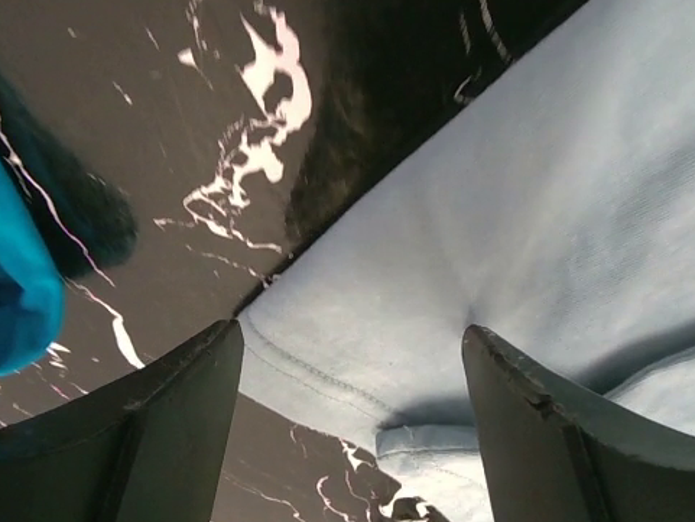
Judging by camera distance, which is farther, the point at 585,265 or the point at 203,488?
the point at 585,265

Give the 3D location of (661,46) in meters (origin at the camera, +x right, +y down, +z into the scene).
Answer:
(0.059, -0.041, 0.105)

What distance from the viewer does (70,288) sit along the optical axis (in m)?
0.197

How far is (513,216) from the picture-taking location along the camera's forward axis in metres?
0.134

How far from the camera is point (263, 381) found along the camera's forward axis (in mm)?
180

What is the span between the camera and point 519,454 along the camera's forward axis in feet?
0.327

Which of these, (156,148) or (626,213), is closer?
(626,213)

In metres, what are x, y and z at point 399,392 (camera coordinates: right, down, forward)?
(0.016, 0.041, 0.177)

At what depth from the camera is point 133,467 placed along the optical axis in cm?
7.9

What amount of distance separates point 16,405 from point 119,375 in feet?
0.240

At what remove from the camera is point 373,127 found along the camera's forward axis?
0.439 ft

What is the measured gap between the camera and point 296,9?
12.2 centimetres

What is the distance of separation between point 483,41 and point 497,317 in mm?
73

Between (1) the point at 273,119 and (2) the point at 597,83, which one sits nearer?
(2) the point at 597,83

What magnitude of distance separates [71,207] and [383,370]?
108 millimetres

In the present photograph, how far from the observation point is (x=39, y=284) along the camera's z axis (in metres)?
0.176

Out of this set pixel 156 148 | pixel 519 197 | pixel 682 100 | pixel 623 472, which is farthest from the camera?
pixel 156 148

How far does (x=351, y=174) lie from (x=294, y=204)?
0.064 feet

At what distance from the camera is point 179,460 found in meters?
0.100

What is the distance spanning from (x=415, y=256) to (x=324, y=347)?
0.043 m

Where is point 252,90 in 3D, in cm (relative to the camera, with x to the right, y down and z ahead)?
(-2.3, -4.1, 13.6)

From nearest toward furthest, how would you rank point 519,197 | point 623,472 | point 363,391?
point 623,472 → point 519,197 → point 363,391

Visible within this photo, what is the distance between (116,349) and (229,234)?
0.081 meters
